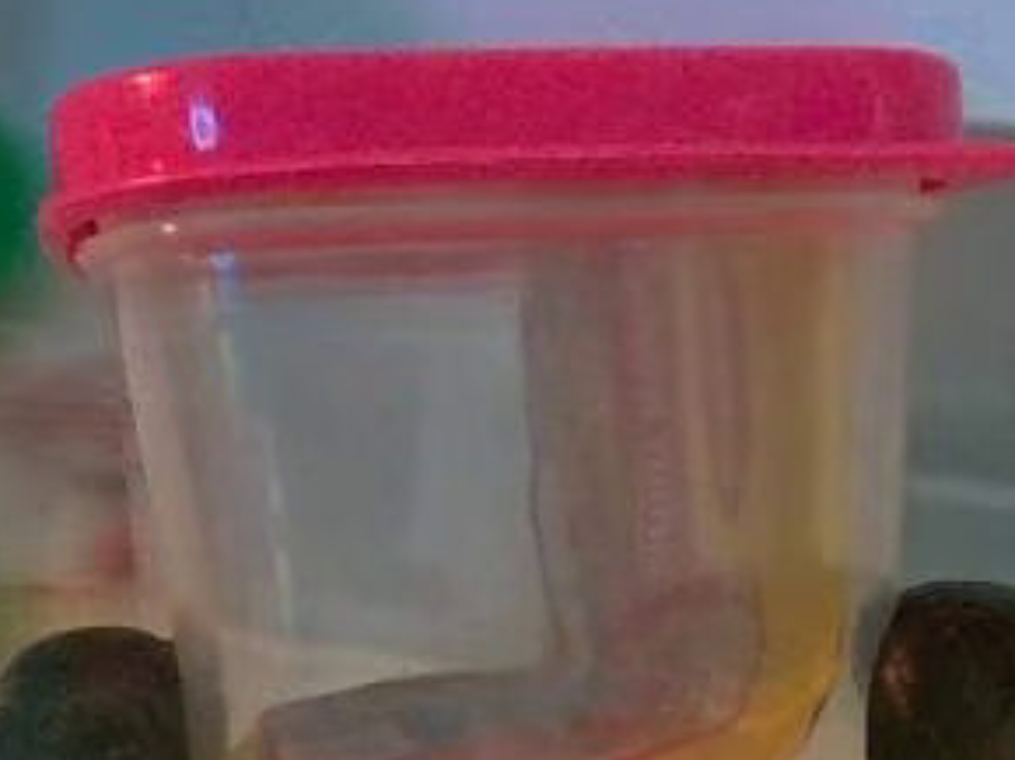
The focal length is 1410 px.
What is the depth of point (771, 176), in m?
0.086
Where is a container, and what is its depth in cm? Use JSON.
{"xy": [512, 344], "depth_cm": 8.9}
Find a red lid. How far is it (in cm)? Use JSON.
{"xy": [162, 134], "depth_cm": 8.1}
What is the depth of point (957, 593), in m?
0.097
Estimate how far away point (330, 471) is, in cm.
9.2
